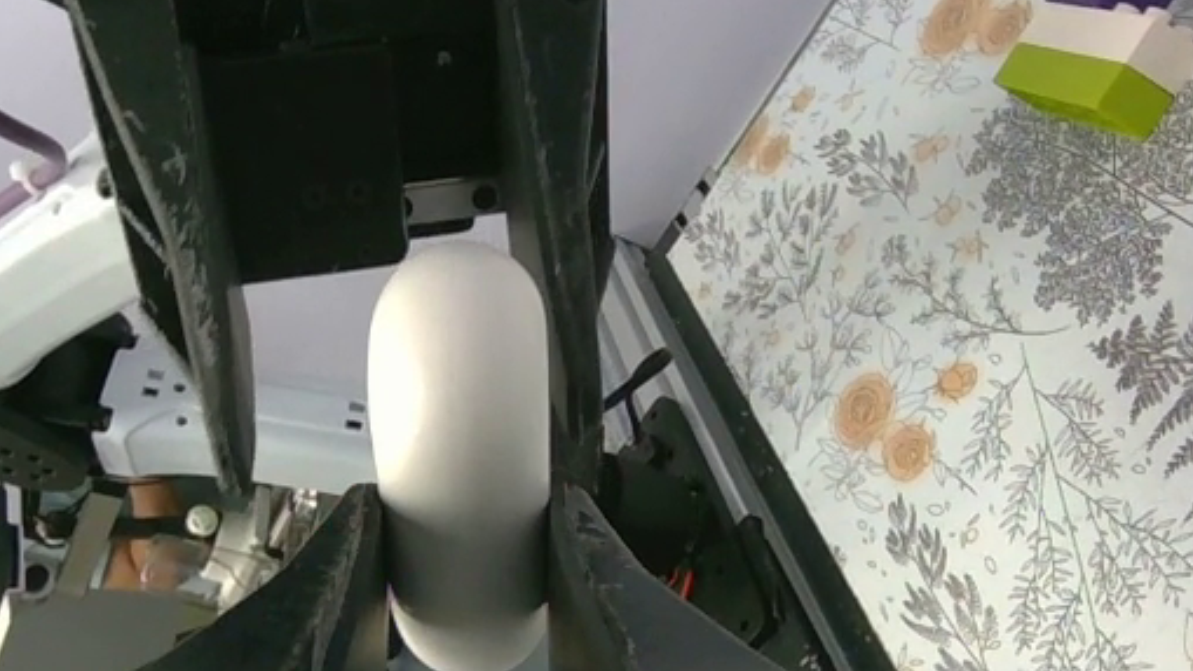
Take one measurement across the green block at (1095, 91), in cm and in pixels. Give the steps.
Physical span ≈ 6.8 cm
Edges: (1003, 64), (1165, 112)
Span in the image = √((1165 - 1003)² + (112 - 64)²) = 169 px
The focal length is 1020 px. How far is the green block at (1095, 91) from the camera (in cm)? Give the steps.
Depth = focal length · physical span / span in the image = 1020 · 6.8 / 169 = 41.0 cm
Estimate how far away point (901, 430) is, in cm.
47.7
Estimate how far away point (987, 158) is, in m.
0.48
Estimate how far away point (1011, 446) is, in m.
0.42
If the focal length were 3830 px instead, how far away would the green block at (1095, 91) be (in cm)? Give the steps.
Depth = focal length · physical span / span in the image = 3830 · 6.8 / 169 = 154.1 cm
